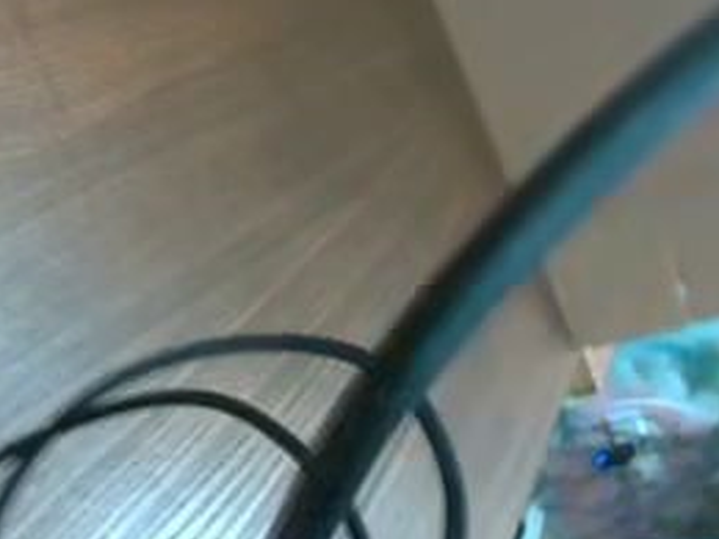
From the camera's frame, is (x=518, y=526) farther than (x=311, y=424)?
Yes

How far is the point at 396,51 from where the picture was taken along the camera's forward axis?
705 mm

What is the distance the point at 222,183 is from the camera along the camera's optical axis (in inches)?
18.62

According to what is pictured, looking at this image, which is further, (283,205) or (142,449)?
(283,205)

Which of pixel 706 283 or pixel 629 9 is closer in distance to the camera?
pixel 629 9

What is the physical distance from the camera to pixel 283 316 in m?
0.490

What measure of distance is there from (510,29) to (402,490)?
1.364 ft

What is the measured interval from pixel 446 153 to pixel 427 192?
0.061m

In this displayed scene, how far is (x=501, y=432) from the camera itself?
69.3cm

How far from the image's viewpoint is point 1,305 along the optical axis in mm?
331

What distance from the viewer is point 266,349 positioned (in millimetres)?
469

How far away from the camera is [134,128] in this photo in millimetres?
425

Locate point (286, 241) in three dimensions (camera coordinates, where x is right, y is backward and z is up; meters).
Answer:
(-0.043, -0.511, 0.015)

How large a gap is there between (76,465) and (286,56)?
31.0 cm

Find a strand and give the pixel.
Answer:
[543, 230]

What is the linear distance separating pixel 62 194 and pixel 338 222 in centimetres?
22.2

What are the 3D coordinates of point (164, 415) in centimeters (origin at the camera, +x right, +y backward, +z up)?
(-8.8, -39.1, -6.5)

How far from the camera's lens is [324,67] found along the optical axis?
0.600m
